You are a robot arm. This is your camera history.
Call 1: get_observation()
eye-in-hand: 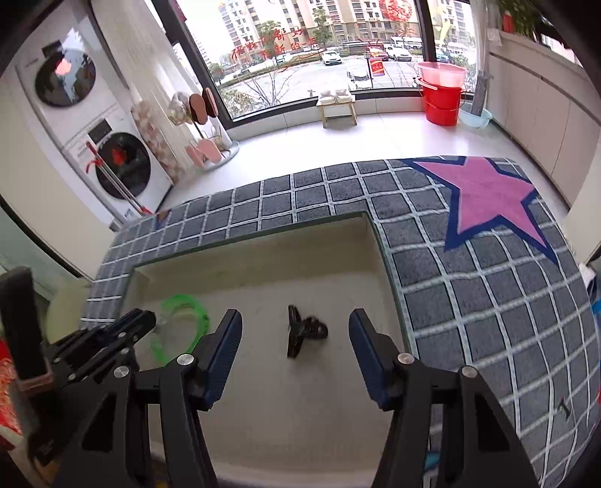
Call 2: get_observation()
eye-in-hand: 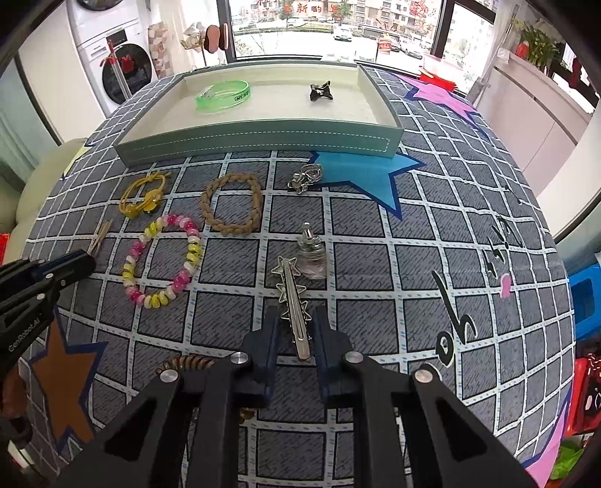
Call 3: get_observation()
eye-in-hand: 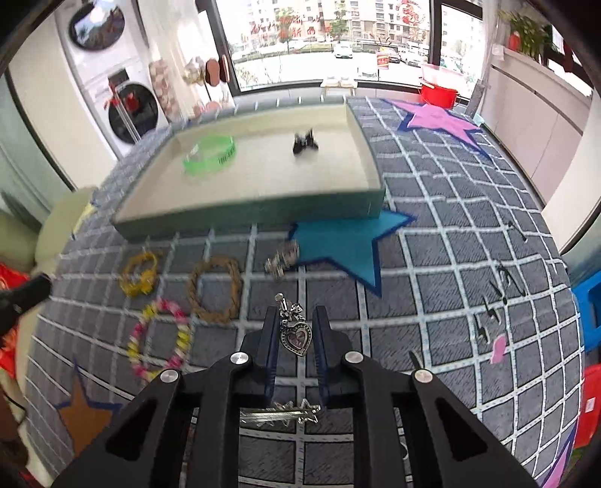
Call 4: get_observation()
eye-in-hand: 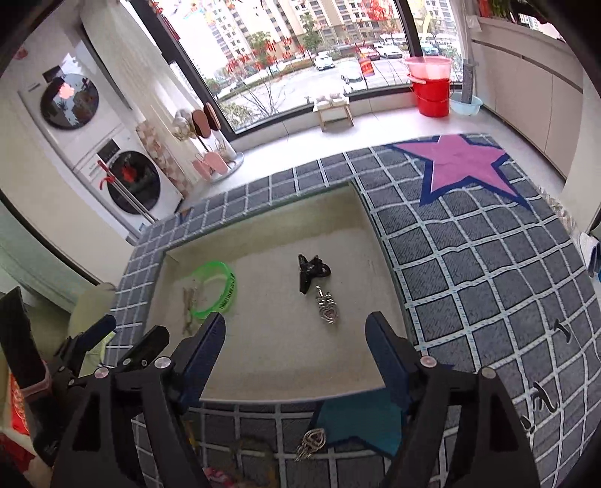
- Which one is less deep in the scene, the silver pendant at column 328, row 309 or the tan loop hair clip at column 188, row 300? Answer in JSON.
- {"value": "silver pendant"}
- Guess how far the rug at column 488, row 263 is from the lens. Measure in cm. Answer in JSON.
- {"value_cm": 16.5}
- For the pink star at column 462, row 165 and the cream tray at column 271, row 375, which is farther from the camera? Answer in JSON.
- {"value": "pink star"}
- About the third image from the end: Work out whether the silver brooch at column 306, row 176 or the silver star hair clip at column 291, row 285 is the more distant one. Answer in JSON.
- {"value": "silver brooch"}
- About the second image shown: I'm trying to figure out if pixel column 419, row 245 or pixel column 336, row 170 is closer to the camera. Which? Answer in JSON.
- {"value": "pixel column 419, row 245"}
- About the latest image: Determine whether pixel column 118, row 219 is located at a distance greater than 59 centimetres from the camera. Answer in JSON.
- {"value": true}
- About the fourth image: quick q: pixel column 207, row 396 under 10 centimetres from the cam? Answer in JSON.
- {"value": false}
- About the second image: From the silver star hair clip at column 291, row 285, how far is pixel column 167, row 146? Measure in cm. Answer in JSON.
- {"value_cm": 18.1}
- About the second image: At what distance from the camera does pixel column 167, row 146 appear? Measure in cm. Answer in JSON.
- {"value_cm": 18.2}
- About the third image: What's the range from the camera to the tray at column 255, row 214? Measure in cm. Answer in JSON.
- {"value_cm": 19.6}
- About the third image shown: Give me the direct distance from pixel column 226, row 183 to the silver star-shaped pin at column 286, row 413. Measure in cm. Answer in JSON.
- {"value_cm": 23.4}
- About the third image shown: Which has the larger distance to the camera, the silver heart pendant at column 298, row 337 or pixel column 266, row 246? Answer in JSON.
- {"value": "pixel column 266, row 246"}
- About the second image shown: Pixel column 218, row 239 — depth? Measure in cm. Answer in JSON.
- {"value_cm": 15.4}
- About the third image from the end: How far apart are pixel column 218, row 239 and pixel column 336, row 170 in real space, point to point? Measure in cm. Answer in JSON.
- {"value_cm": 11.1}
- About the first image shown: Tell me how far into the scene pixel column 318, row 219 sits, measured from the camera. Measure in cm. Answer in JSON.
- {"value_cm": 20.2}
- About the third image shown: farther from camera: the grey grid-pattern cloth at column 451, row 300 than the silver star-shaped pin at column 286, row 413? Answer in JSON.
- {"value": true}
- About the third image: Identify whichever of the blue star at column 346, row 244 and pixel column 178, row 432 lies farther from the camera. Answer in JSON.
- {"value": "blue star at column 346, row 244"}
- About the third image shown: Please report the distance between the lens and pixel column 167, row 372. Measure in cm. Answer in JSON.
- {"value_cm": 6.7}
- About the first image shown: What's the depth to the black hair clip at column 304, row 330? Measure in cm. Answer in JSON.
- {"value_cm": 16.5}
